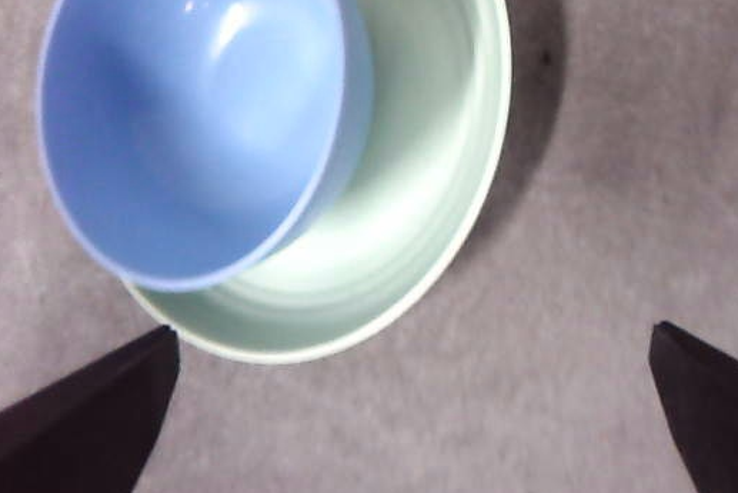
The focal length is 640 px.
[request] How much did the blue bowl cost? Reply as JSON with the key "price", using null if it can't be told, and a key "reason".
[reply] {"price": null, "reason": "The photo doesn't show what the bowl cost."}
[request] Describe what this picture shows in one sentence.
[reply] A wrist or gripper camera looks down at a blue bowl and a pale green dish on a grey surface, with two dark gripper fingers at the lower edges.
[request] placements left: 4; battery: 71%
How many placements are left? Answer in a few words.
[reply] 4 placements
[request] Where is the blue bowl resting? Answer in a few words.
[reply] In the pale green dish
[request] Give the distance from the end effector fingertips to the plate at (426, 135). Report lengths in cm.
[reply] It's 12.6 cm.
